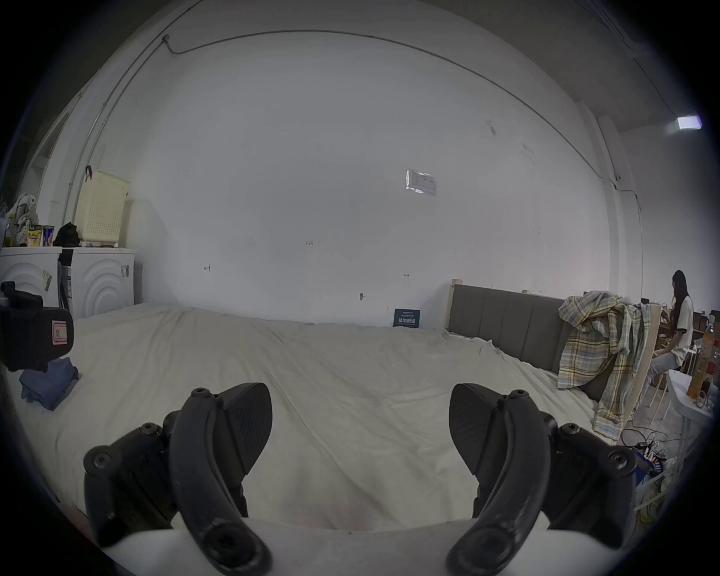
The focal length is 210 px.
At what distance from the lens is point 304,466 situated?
10.24 inches

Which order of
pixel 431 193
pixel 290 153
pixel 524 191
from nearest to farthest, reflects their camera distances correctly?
pixel 290 153 < pixel 431 193 < pixel 524 191

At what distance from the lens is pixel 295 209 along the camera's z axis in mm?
1159

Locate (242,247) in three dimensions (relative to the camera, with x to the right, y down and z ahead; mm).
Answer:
(-692, -242, 1123)

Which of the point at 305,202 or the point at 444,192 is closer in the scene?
the point at 305,202

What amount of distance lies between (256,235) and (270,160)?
48.9 cm

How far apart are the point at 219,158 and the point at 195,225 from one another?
1.540ft

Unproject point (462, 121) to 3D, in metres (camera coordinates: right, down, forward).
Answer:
(0.870, -1.408, 1.298)

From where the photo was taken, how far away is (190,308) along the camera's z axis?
1.011m

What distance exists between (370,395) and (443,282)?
1059 millimetres

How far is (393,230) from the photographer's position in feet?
4.188

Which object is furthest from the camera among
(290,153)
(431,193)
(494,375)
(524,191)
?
(524,191)

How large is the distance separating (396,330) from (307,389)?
0.768 m

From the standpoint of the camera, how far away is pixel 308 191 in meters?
1.161

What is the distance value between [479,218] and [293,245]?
1320 millimetres

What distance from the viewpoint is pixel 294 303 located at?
3.958 feet

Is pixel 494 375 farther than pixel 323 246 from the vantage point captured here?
No

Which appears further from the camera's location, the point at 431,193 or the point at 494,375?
the point at 431,193

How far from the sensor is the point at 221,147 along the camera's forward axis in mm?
1013

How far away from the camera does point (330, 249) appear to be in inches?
48.03

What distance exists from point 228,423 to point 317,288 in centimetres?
118.2

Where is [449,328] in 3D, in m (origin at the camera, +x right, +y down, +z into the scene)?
(0.561, 0.255, 1.253)

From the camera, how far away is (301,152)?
1124mm
